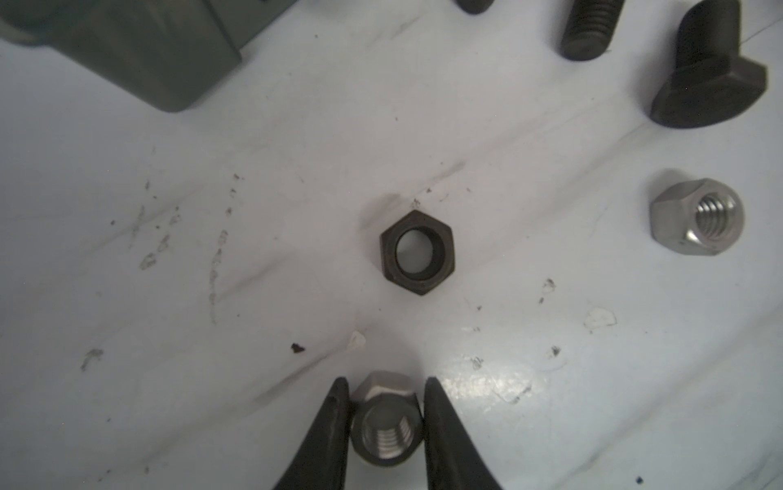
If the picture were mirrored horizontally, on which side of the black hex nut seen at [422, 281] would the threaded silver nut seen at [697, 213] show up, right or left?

left

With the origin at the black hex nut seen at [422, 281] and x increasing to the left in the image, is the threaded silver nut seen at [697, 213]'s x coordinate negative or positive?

negative

